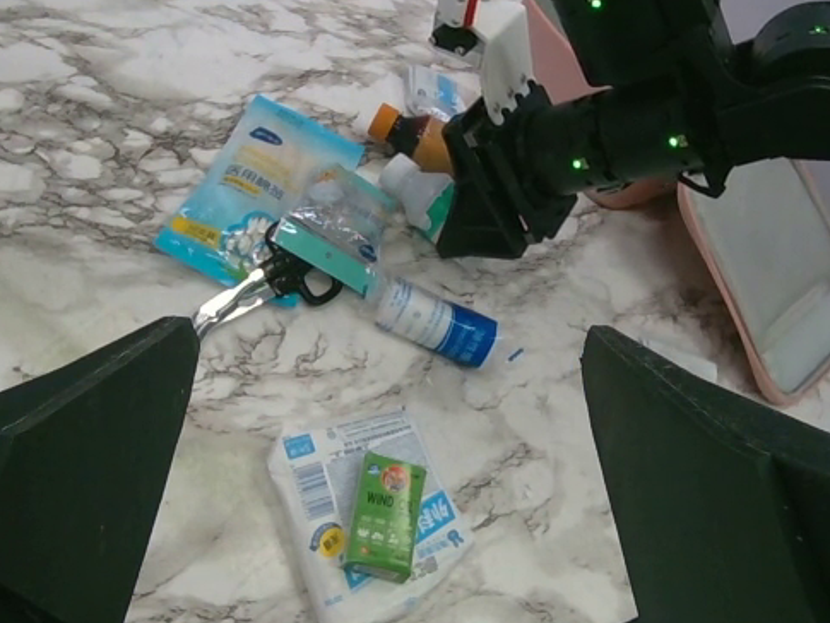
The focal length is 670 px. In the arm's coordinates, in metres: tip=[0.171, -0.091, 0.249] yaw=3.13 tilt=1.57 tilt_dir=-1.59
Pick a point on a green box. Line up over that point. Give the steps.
Green box: pixel (392, 483)
Where the gripper would land: (205, 595)
Gap right in the image ≈ 0.083 m
Gap up in the image ≈ 0.055 m
Image right, in the arm's axes = (cos(yaw), sin(yaw)) = (cos(3.13), sin(3.13)) = (-1.000, 0.012)
Image up, in the arm's axes = (-sin(yaw), cos(yaw)) = (-0.012, -1.000)
Move = gap right × image right + gap up × image up = 0.083 × (-1.000, 0.012) + 0.055 × (-0.012, -1.000) = (-0.084, -0.054) m
New position = tip + move = (0.171, -0.091) + (-0.084, -0.054) = (0.087, -0.145) m
Distance to move = √((-0.084)² + (-0.054)²) = 0.100 m
Lined up before moving (within 0.02 m)? 0.100 ≥ 0.02, so no
